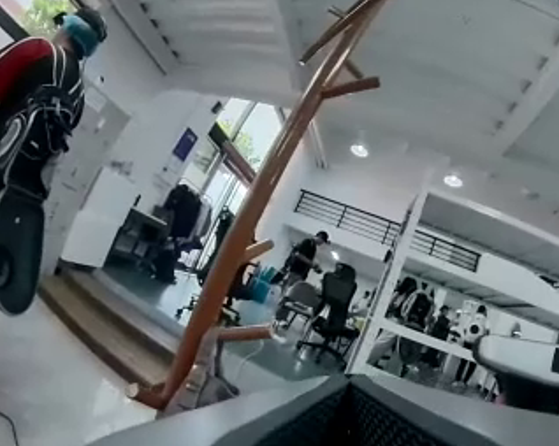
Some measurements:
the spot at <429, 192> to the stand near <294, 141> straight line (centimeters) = 138
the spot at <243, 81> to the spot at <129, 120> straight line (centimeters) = 125
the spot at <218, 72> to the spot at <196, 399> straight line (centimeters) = 339
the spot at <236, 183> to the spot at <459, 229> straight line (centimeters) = 501
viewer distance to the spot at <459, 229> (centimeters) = 168
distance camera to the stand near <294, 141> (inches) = 15
